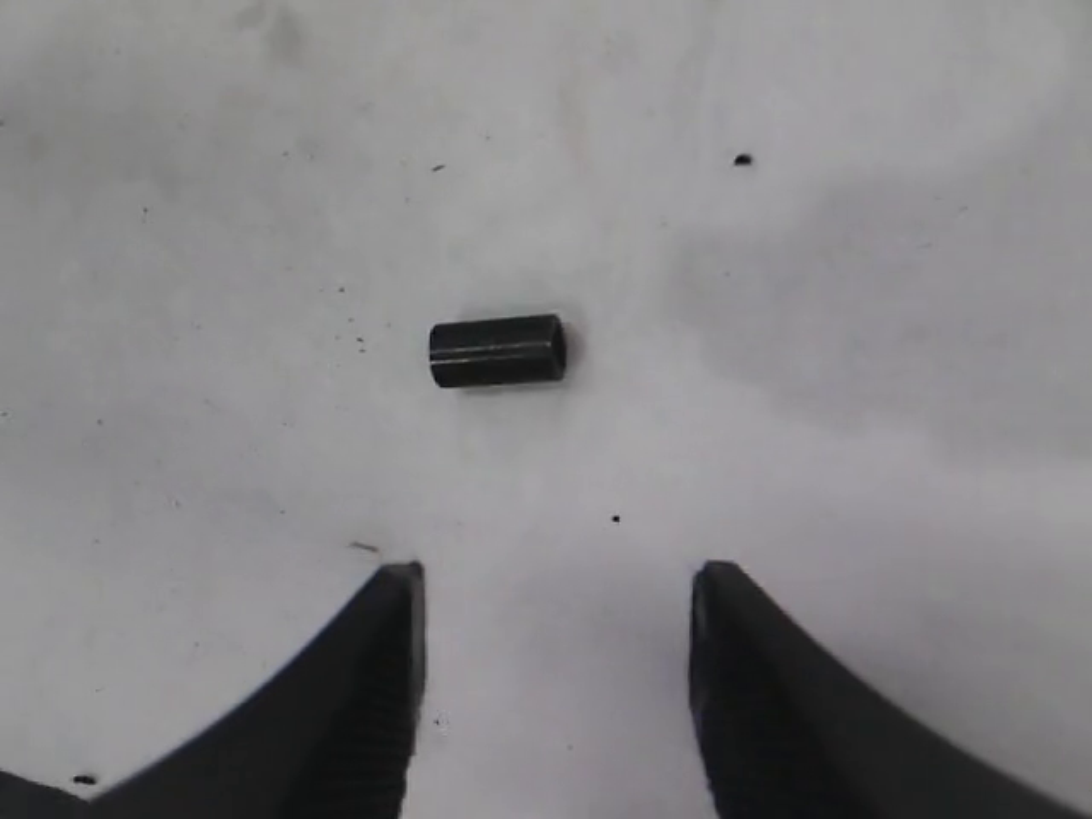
- Width of the short black sleeve located at (495, 354) please.
[a] 29 millimetres
[b] 18 millimetres
- b
- Need the short black sleeve located at (495, 354)'s length.
[a] 17 millimetres
[b] 38 millimetres
- b
- distance from camera to the short black sleeve located at (495, 354)?
[a] 224 millimetres
[b] 400 millimetres
[c] 1273 millimetres
[d] 714 millimetres
- a
